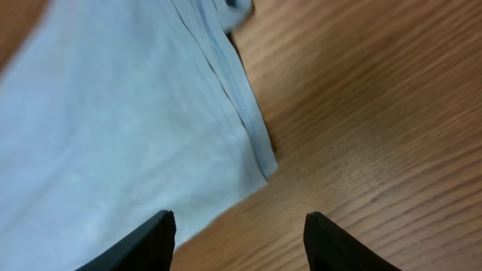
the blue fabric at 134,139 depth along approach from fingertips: 5 inches.
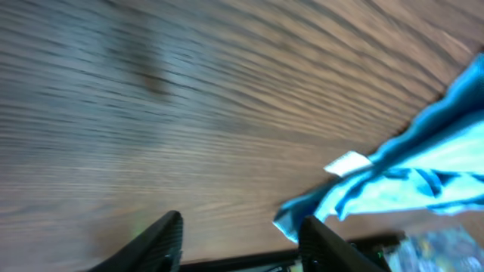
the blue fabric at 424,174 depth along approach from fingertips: 3 inches.
